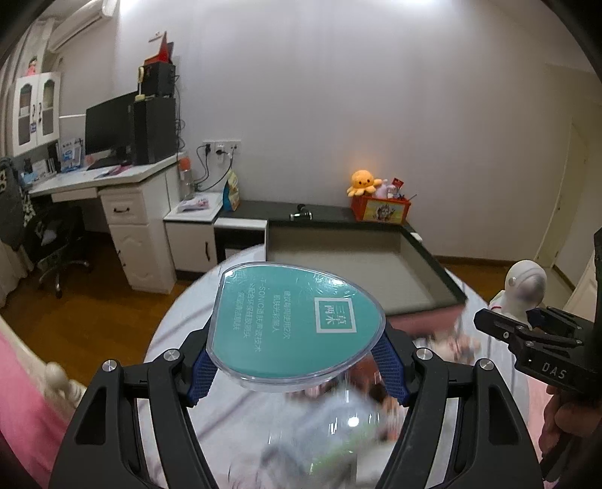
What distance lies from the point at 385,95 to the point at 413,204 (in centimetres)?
78.4

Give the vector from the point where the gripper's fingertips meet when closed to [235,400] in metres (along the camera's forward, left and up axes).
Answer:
(0.062, 0.061, -0.120)

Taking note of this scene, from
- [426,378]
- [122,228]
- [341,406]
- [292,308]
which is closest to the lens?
[426,378]

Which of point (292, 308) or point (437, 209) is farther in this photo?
point (437, 209)

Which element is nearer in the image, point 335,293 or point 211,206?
point 335,293

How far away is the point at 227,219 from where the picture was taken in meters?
1.208

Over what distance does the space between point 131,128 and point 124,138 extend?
10.96 inches

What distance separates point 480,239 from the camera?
164.7 cm

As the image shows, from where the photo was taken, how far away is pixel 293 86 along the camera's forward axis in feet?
3.641

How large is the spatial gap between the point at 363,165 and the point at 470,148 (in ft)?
2.947

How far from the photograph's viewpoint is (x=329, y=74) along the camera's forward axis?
3.502ft

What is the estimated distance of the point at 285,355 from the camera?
74 mm

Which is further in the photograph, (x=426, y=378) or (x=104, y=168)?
(x=104, y=168)

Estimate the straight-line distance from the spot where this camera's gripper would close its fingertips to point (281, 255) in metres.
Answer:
0.286

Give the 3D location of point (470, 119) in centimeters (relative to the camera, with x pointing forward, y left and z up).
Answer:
(112.5, -126.6, 92.5)

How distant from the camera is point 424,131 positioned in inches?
47.99

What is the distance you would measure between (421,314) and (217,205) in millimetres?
1235

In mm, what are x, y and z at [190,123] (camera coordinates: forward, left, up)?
(1201, 662, 776)

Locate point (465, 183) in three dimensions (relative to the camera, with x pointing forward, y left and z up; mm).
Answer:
(1390, -1313, 492)

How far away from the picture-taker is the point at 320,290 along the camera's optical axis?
0.094m

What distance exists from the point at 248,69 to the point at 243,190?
0.792 metres

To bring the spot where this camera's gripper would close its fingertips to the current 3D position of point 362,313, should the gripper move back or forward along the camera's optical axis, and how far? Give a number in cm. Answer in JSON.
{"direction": "back", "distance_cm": 4.2}

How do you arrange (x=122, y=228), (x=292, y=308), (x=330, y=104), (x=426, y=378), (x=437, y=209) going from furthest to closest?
(x=437, y=209) → (x=330, y=104) → (x=122, y=228) → (x=292, y=308) → (x=426, y=378)

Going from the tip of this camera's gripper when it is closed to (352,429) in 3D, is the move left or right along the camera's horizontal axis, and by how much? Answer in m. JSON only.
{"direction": "right", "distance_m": 0.045}

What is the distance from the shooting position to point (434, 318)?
260 mm

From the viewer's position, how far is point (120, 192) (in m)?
0.861

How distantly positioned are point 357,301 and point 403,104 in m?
1.540
